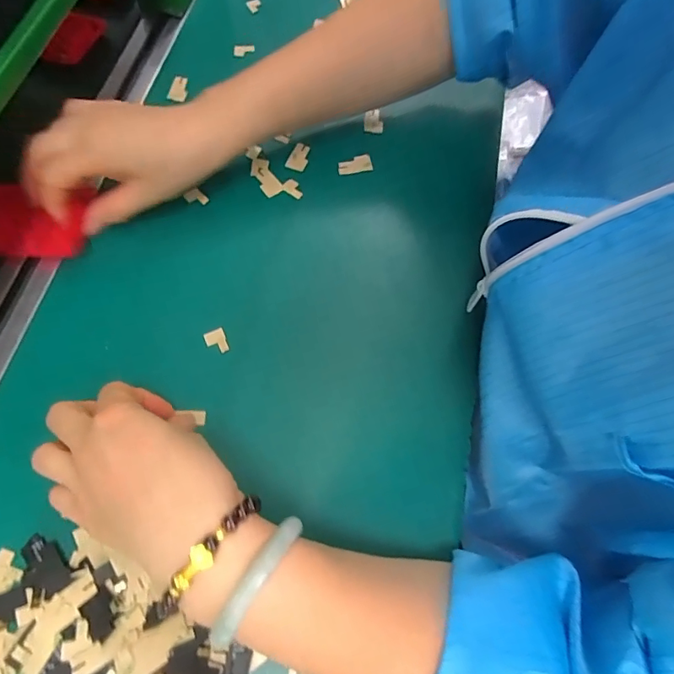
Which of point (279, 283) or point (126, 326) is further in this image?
point (279, 283)

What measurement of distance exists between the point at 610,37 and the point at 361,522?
0.989 ft

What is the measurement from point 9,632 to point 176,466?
144mm

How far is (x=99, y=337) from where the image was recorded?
31.9 centimetres

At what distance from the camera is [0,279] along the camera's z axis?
328 millimetres

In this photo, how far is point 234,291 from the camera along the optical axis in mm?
355

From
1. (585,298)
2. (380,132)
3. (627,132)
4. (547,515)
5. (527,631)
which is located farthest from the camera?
(380,132)

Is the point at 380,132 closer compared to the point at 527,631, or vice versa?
the point at 527,631

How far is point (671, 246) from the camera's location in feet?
0.66

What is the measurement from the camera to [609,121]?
11.10 inches

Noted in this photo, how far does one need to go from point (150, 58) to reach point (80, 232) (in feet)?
0.65

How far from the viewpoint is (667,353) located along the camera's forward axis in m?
0.20

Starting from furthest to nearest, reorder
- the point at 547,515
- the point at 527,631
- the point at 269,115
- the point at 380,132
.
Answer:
1. the point at 380,132
2. the point at 269,115
3. the point at 547,515
4. the point at 527,631

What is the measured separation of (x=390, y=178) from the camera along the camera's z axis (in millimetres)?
395

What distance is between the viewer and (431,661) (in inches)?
7.77

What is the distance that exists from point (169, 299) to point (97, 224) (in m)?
0.07

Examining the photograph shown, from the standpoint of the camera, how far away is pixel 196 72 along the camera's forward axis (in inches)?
17.08

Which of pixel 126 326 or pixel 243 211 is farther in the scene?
pixel 243 211

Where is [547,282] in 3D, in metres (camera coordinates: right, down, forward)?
(0.103, -0.027, 0.240)

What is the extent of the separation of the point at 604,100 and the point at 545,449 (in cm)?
20.4

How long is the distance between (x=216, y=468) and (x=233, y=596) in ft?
0.18

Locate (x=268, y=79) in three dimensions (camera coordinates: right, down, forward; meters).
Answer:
(-0.048, -0.177, 0.336)

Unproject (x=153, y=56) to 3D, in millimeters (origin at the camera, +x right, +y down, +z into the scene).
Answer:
(-166, -251, 433)
